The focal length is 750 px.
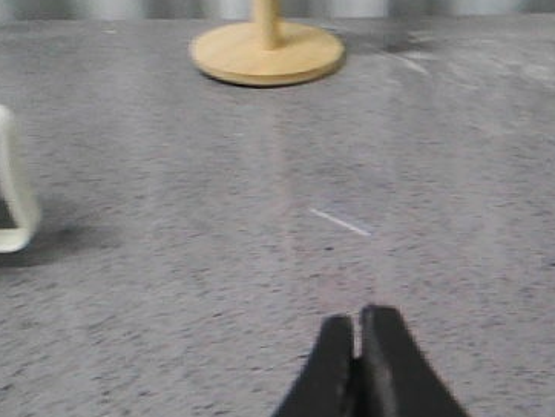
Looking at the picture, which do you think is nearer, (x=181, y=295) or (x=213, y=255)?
(x=181, y=295)

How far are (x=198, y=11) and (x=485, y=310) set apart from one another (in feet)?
1.792

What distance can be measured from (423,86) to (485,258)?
0.781 feet

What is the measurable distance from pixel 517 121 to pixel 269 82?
0.191m

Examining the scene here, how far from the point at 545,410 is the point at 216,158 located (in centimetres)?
27.0

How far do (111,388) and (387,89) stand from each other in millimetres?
338

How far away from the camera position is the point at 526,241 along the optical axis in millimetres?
375

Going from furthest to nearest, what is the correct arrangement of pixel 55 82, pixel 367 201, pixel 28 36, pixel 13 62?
pixel 28 36, pixel 13 62, pixel 55 82, pixel 367 201

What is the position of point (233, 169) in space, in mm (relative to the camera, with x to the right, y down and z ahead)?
(-27, -24, 468)

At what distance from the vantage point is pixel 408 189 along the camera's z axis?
43.0cm

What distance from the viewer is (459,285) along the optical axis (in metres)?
0.346

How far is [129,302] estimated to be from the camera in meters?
0.358

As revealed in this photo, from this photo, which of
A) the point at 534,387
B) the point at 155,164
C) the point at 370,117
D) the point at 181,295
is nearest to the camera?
the point at 534,387

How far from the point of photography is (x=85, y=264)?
1.278 feet

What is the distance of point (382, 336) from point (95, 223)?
339mm

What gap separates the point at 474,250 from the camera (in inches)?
14.58

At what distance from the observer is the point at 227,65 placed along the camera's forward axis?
1.946 ft

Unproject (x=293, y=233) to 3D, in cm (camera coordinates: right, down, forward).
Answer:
(0.9, 1.3, 39.8)

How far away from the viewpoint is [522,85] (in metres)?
0.562

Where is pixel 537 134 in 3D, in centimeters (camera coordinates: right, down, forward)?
(17.3, -4.9, 48.4)

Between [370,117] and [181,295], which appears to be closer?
[181,295]

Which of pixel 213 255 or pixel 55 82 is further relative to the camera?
pixel 55 82

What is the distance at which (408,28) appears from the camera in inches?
27.62
